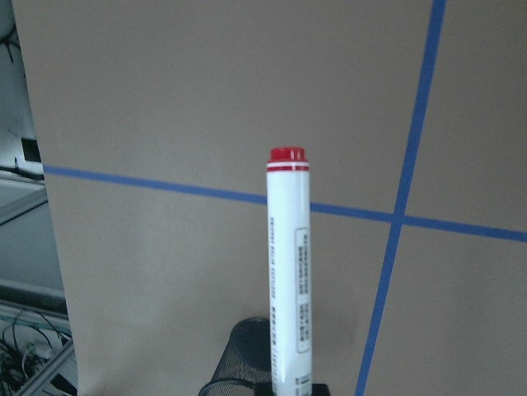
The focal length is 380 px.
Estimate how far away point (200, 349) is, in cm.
49.8
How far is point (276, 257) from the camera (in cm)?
12.2
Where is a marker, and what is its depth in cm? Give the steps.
Position in the image: (288, 165)
Edge pixels: (269, 271), (310, 271)
Apparent size = 310 - 269 = 41 px
True size: about 1.3 cm
Depth = focal length * true size / apparent size = 380 * 1.3 / 41 = 12.0 cm
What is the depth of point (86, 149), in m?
0.43
